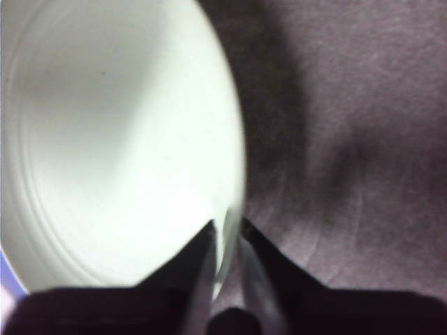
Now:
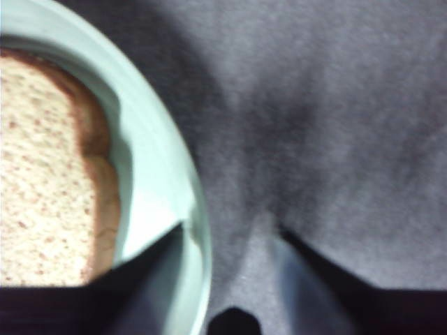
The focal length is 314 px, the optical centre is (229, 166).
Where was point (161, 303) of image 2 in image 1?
on the gripper
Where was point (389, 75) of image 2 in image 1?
out of view
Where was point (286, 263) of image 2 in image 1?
on the gripper
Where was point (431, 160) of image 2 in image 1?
out of view
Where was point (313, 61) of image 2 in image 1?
out of view
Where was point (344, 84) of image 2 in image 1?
out of view
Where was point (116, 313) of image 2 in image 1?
on the gripper
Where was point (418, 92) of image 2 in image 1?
out of view
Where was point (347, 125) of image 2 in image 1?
out of view
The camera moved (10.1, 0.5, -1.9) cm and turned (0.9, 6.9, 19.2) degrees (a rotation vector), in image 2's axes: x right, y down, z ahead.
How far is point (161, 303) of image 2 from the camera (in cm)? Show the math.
In image 1: it moves with the camera, so can't triangulate
Depth ≈ 9.3 cm
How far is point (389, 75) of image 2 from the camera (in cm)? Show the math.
In image 1: out of view, so can't triangulate
Depth ≈ 10.8 cm
